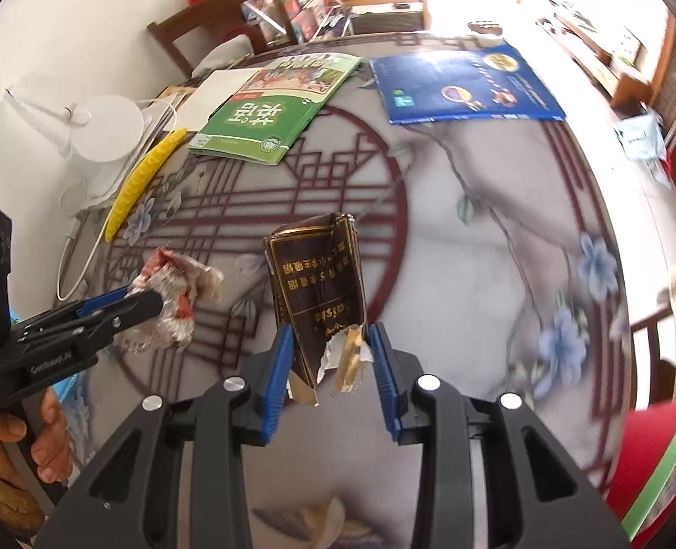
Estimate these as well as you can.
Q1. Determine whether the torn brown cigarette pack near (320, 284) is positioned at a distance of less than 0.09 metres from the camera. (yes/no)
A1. no

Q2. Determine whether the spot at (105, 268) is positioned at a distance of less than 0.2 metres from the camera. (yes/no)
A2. no

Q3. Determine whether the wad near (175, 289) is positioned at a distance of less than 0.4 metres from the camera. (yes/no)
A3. yes

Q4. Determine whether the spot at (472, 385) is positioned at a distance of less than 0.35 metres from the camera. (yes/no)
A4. yes

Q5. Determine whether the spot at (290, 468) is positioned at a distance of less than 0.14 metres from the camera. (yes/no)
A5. no

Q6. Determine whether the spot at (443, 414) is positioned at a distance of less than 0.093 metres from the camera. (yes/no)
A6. yes

